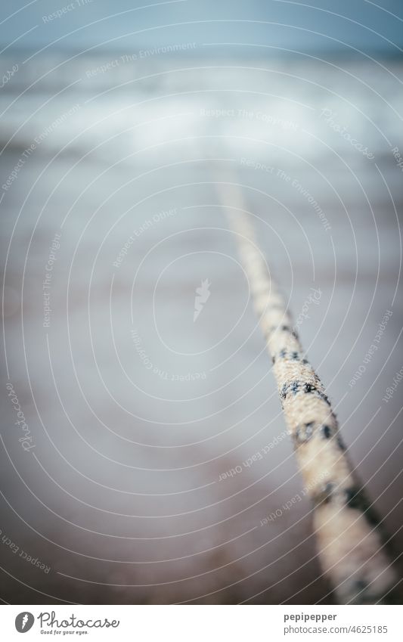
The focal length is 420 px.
Question: Which is closer: the surface at (280, 327), the white rope seen at (316, 439)?
Answer: The white rope seen at (316, 439).

Question: Q: distance between the surface at (280, 327) and the white rope seen at (316, 439)?
Answer: 15.6 centimeters.

Question: Tell me the distance from the viewpoint to the surface at (329, 445).
Answer: 37.9 centimeters.

Question: Quick one: depth of the surface at (315, 408)?
Answer: 40.4 centimeters.

